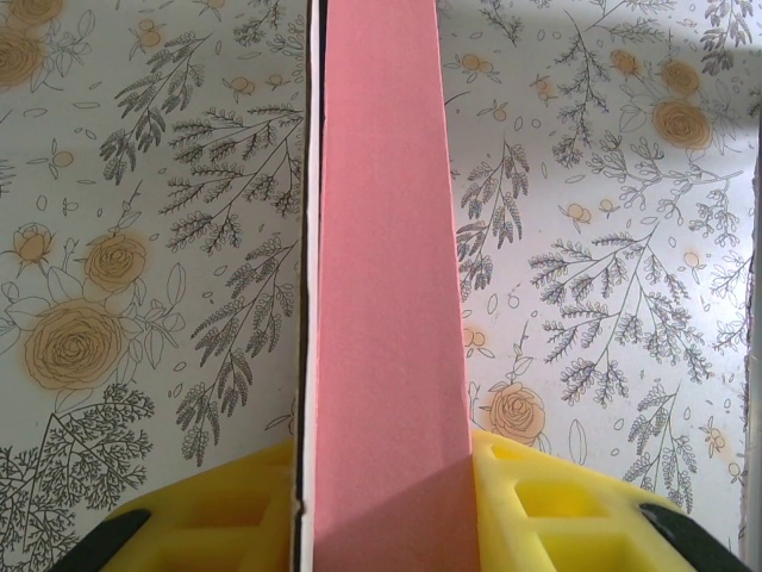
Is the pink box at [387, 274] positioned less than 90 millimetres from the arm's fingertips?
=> yes
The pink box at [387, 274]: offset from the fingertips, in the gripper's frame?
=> left: 1 millimetre; up: 36 millimetres; forward: 9 millimetres
